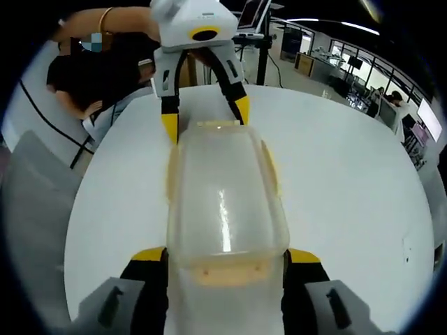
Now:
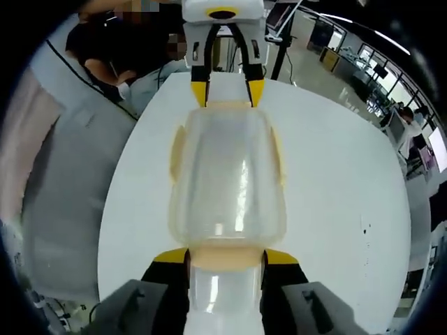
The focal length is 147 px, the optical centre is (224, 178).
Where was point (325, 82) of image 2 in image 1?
[305, 88]
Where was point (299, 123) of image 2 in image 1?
[316, 139]
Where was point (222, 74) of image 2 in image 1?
[194, 89]
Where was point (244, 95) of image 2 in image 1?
[229, 110]
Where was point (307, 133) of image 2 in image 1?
[331, 153]
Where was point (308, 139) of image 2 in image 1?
[335, 162]
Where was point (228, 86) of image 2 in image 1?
[202, 102]
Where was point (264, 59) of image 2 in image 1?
moved
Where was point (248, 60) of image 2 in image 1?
moved
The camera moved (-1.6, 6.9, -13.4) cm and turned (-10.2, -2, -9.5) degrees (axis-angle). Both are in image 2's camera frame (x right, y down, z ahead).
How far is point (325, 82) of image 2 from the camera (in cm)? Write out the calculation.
Same point in image 1: (305, 88)
Lens distortion: too large to triangulate
Depth by eye ≈ 205.7 cm
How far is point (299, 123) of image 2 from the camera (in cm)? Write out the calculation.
Same point in image 1: (316, 139)
Lens distortion: too large to triangulate
Depth by eye ≈ 32.9 cm
